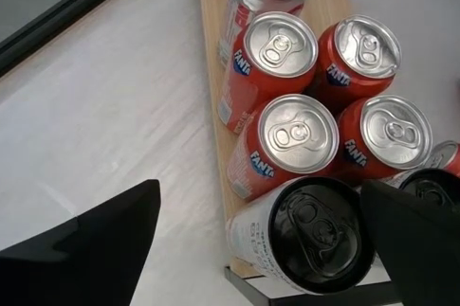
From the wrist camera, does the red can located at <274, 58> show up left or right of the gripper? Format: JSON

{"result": "right"}

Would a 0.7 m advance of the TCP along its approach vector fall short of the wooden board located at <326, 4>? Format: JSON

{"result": false}

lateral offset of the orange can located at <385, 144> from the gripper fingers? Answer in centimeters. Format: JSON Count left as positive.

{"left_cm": -9.3}

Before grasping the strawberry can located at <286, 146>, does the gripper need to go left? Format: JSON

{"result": false}

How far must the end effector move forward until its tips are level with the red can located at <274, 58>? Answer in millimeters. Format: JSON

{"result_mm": 122}

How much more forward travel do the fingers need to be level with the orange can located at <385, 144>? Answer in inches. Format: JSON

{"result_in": 3.6}

